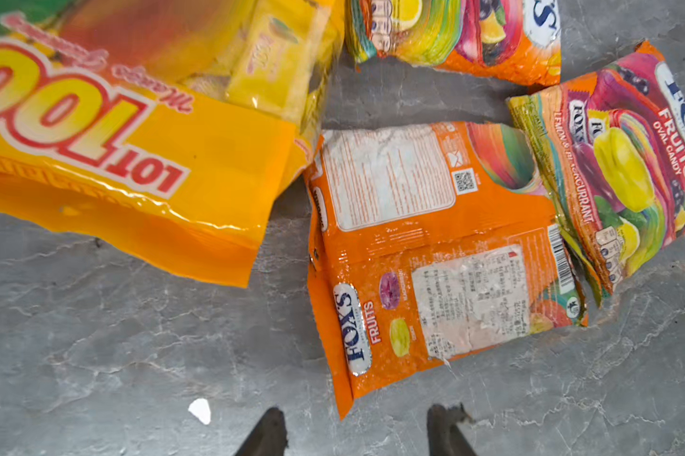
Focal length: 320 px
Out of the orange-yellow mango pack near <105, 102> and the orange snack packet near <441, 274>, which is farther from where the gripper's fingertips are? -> The orange-yellow mango pack
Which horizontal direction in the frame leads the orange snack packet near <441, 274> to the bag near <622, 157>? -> Right
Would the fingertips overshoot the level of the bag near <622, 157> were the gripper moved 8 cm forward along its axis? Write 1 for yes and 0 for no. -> 0
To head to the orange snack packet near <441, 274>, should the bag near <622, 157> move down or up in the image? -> Down
